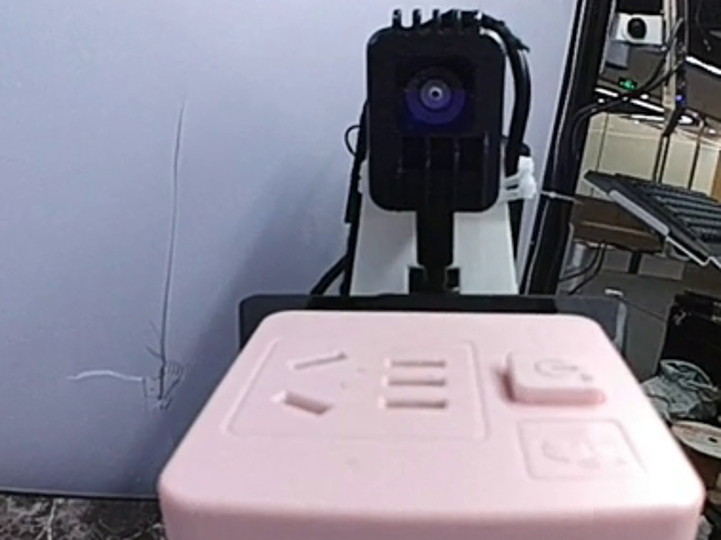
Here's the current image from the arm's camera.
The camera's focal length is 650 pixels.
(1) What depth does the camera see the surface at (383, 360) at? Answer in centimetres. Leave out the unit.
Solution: 9
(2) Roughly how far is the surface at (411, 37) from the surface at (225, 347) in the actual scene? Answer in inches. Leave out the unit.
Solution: 22
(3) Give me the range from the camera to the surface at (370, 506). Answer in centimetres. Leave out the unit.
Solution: 6
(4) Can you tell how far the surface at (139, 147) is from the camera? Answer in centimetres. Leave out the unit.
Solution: 62
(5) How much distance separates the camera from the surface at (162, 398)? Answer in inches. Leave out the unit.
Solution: 27
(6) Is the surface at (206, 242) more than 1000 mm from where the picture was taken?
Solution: No.
